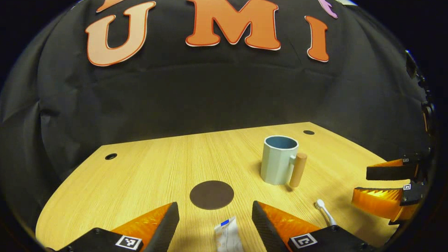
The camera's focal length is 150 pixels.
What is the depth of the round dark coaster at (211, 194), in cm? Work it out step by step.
Physical size: about 9.0 cm
Opposite edges: (189, 195), (234, 195)
Size in pixels = 234 - 189 = 45 px
Distance from the camera = focal length * physical size / size in pixels = 150 * 9.0 / 45 = 30.0 cm
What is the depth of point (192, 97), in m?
0.497
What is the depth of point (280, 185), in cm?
28.5
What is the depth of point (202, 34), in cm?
34.9
